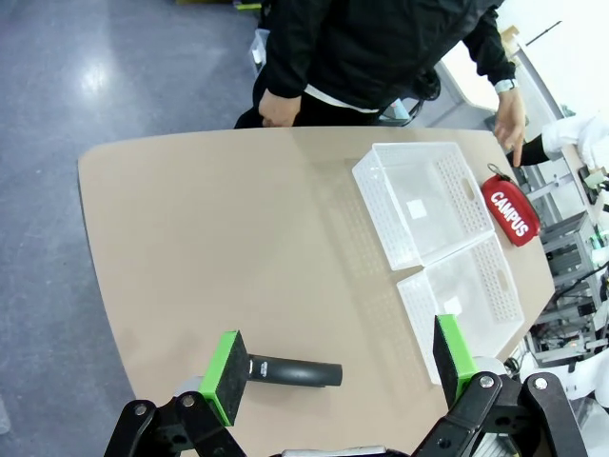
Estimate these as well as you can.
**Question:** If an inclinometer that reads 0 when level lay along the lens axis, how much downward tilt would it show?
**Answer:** 54°

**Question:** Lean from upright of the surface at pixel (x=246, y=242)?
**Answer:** 90°

